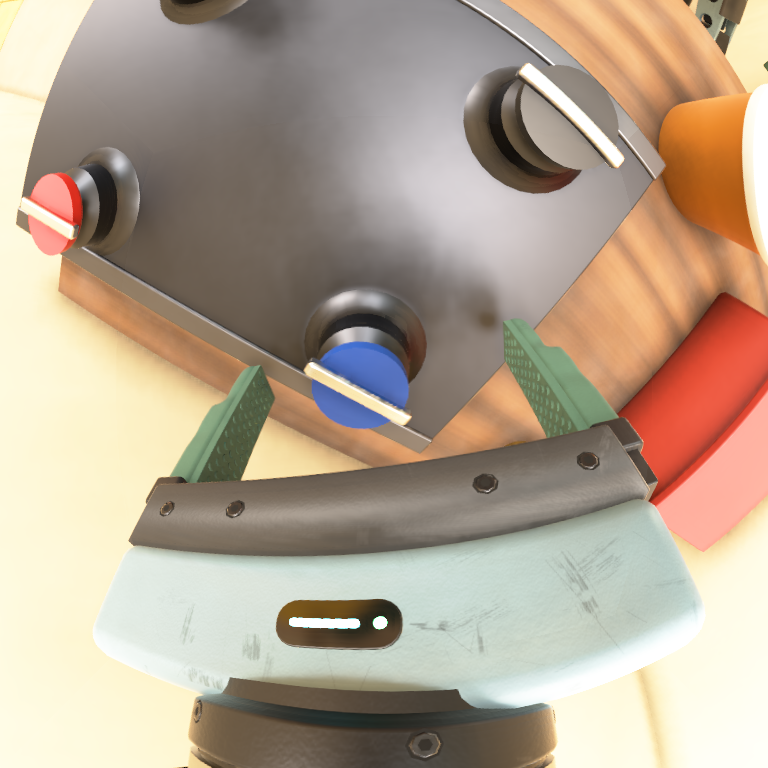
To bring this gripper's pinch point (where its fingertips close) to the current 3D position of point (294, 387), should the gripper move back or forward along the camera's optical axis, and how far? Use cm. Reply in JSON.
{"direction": "forward", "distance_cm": 3.7}

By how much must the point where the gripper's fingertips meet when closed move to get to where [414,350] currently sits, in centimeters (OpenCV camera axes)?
(1.7, -0.7, 2.2)

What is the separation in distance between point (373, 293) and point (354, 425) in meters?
0.064

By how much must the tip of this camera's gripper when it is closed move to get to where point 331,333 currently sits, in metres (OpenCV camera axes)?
(-0.023, -0.013, 0.001)

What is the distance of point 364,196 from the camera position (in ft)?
0.448

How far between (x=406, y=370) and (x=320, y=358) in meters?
0.040

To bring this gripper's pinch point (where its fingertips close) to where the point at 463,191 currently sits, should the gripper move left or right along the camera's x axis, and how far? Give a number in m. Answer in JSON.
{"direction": "right", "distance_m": 0.037}

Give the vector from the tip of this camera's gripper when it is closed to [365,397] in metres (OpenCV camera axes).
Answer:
(-0.007, 0.016, -0.011)

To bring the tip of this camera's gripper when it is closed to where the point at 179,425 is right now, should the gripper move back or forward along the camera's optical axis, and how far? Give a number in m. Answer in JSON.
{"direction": "forward", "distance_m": 0.045}

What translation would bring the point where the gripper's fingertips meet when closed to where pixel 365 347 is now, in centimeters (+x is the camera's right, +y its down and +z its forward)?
(-0.6, -0.4, -1.8)

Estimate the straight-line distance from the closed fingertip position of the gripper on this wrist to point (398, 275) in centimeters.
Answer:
4.2

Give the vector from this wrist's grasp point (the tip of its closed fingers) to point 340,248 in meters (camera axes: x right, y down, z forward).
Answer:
(-0.019, -0.053, -0.003)

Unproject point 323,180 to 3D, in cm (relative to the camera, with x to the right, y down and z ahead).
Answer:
(-2.7, -9.1, 13.2)

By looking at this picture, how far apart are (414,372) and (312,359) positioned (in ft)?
0.220

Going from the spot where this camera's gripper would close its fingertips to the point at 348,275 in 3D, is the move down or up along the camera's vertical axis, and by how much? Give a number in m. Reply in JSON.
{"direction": "up", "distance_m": 0.041}

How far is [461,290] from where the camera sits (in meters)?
0.161

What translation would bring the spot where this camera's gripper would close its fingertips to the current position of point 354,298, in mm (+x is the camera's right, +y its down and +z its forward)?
(-13, -31, 9)

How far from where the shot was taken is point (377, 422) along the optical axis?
15.4 cm

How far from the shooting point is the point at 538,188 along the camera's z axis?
12.9 centimetres

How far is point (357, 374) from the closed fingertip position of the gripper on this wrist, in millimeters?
17
